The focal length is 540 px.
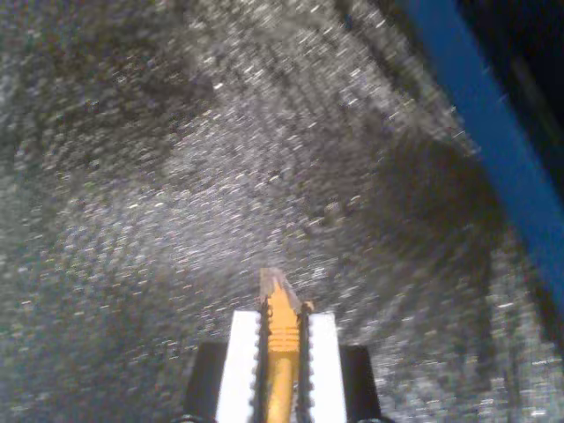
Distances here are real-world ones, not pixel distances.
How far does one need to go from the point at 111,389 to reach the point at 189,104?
229mm

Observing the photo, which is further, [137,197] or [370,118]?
[370,118]

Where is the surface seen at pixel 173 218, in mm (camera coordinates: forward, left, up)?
(427, 92, -7)

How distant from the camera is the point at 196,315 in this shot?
0.41 m

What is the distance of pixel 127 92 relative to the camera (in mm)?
442

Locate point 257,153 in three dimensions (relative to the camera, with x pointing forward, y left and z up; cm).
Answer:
(44.8, 2.6, 4.7)

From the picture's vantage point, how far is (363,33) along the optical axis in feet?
1.59

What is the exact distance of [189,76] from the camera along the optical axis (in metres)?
0.45

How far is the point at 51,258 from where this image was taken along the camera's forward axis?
1.340 ft

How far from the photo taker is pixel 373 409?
0.607 feet

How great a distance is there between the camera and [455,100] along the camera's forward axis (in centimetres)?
48.2

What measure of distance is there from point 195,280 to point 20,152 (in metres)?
0.17

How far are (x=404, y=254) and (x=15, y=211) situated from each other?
307 mm

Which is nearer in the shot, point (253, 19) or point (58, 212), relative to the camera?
point (58, 212)

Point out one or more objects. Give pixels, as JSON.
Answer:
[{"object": "clear plug", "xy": [274, 285]}]

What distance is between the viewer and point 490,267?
1.459 ft

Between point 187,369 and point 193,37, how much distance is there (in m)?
0.27
